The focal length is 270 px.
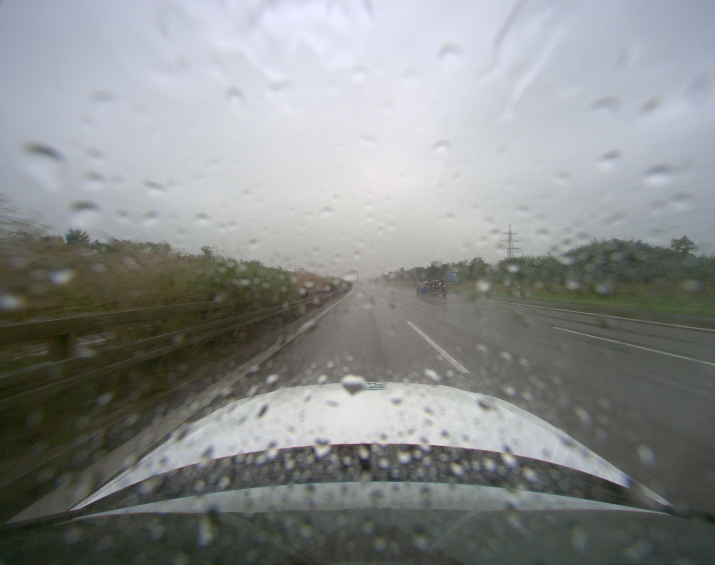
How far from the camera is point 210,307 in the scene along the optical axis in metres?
5.77

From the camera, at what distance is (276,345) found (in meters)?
6.68

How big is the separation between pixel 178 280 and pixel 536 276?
33171mm

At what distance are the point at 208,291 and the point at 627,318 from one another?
14275mm

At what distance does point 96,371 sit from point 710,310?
19513 millimetres

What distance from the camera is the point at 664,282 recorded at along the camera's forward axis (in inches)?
650

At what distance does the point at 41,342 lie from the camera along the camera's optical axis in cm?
308

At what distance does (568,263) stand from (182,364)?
31408 mm

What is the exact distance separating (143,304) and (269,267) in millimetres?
5282

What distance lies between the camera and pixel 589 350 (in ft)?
18.3

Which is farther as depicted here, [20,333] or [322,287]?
[322,287]

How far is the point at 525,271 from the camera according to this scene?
31843 millimetres

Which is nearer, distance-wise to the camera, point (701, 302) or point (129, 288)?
point (129, 288)

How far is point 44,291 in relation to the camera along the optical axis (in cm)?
329

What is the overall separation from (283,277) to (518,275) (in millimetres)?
32133

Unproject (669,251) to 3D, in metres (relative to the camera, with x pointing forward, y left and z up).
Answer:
(16.92, -19.42, 1.82)

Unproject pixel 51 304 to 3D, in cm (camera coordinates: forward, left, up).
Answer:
(381, 443, -33)

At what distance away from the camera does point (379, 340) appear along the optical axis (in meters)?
7.13

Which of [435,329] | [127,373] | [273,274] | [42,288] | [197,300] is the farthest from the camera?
[273,274]

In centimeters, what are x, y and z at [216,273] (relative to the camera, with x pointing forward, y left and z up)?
(595, 324, 16)

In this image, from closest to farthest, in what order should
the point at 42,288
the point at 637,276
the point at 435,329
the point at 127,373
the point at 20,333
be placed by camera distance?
the point at 20,333 < the point at 42,288 < the point at 127,373 < the point at 435,329 < the point at 637,276

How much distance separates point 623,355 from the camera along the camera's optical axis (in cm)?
521

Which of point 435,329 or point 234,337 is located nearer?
point 234,337
